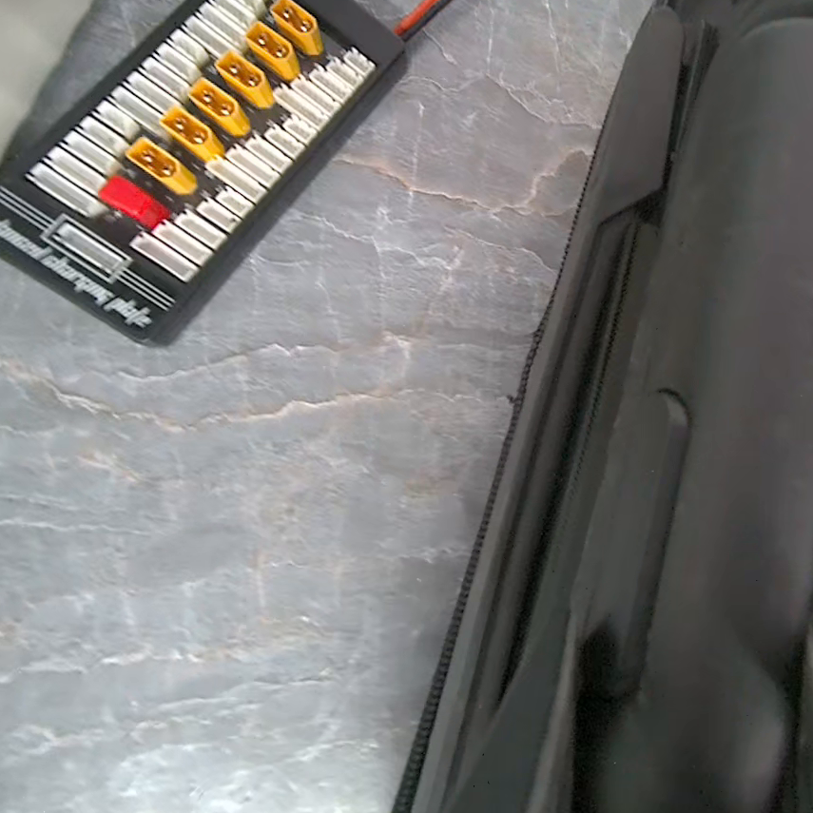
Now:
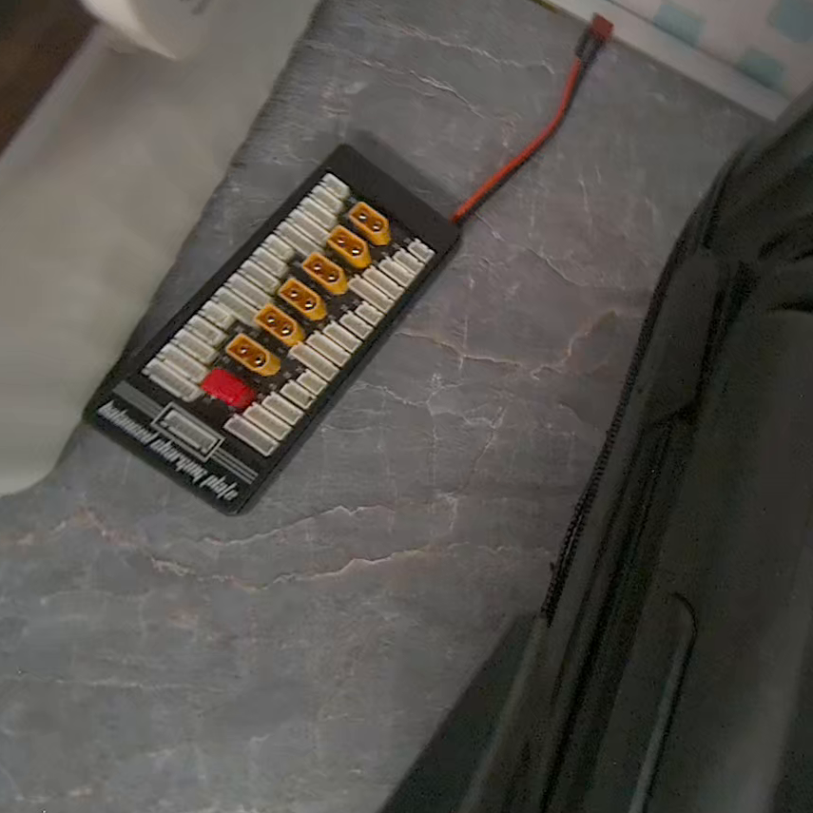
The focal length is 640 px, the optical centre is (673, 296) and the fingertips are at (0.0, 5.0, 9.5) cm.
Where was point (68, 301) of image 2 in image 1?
out of view
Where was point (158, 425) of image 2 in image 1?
[50, 239]
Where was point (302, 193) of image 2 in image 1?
out of view
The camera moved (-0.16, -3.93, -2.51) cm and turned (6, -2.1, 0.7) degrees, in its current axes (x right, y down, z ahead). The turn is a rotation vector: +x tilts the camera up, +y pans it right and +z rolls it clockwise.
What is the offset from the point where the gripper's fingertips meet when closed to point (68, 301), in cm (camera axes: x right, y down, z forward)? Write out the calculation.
In image 1: out of view, so can't triangulate
Depth by eye ~ 20.6 cm
Right of the camera = (x - centre x) * depth / focal length = (68 - 673) * 20.6 / 640 = -19.5 cm
Down from the camera = (y - centre y) * depth / focal length = (301 - 296) * 20.6 / 640 = 0.2 cm
Offset = (right, down, depth) - fingertips = (-19.5, 0.2, 20.6) - (0.0, 5.0, 9.5) = (-19.5, -4.8, 11.1) cm
Between the fingers? no
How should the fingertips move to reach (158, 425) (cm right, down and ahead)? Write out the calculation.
In image 1: (50, 239)
Lens distortion: small, but non-square pixels can throw off triangulation
Depth by eye ~ 24.5 cm
Right of the camera ~ -19.8 cm
Down from the camera ~ 4.7 cm
Offset = (right, down, depth) - fingertips = (-19.8, 4.7, 24.5) - (0.0, 5.0, 9.5) = (-19.8, -0.3, 15.0) cm
Between the fingers? no
